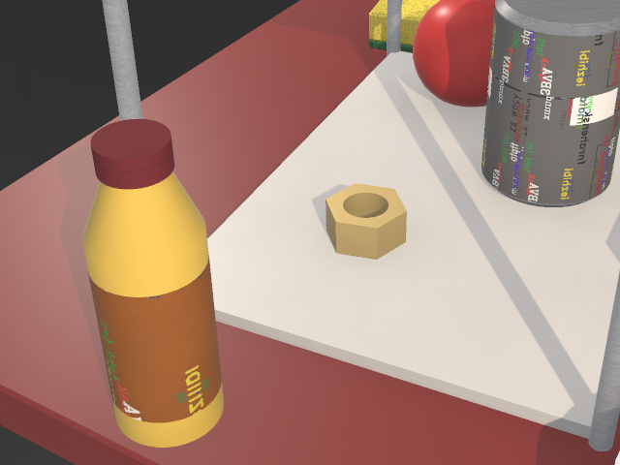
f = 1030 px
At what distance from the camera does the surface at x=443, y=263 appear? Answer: Somewhere near 53.7 cm.
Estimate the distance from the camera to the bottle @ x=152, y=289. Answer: Maybe 39.7 cm.
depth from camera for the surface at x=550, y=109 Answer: Approximately 53.8 cm.
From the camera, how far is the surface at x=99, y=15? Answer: It's about 307.4 cm away.
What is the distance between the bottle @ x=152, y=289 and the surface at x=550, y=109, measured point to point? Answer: I'd say 24.9 cm.
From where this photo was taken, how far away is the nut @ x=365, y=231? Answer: Approximately 53.3 cm.
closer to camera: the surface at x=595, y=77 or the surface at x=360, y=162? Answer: the surface at x=595, y=77
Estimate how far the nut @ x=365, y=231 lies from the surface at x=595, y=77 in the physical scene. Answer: Around 14.1 cm.
